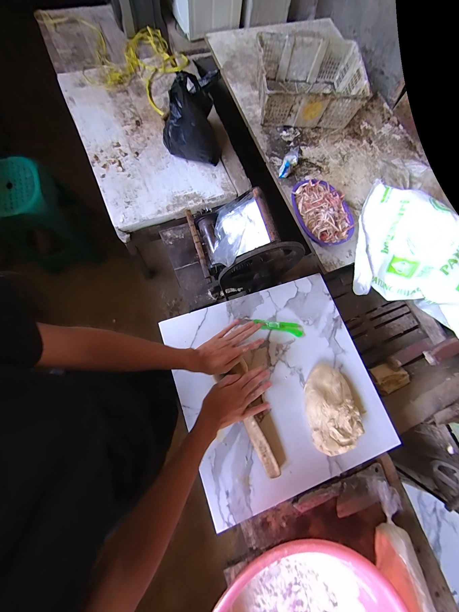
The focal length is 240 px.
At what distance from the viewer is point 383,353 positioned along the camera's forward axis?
3.518ft

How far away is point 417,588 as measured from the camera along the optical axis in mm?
482

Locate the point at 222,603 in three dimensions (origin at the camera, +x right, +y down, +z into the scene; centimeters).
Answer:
(-1.2, 50.9, 40.5)

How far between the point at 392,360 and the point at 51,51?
2.190 metres

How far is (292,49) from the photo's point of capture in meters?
1.103

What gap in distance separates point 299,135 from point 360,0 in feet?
2.758

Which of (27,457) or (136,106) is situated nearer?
(27,457)

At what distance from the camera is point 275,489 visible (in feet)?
1.818

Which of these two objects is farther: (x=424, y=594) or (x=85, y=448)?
(x=424, y=594)

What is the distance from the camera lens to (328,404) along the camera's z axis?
564 millimetres

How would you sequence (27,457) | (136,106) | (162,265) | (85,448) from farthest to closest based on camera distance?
1. (162,265)
2. (136,106)
3. (85,448)
4. (27,457)

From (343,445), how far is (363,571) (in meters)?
0.209

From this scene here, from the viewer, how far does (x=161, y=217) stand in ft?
3.248

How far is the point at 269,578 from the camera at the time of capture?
51.4 cm

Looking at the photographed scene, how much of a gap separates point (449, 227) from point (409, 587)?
98.9 centimetres

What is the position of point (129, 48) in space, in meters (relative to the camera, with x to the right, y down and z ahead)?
(-0.498, -1.280, 1.174)

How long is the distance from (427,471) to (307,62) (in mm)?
1893

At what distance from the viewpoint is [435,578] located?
1.808 feet

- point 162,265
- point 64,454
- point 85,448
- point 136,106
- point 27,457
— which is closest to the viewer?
point 27,457

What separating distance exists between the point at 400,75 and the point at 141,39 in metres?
1.332

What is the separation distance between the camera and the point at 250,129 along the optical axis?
1.115 meters

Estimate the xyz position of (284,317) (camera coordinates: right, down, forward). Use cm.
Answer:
(15.5, 3.3, 66.9)

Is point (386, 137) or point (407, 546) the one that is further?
point (386, 137)
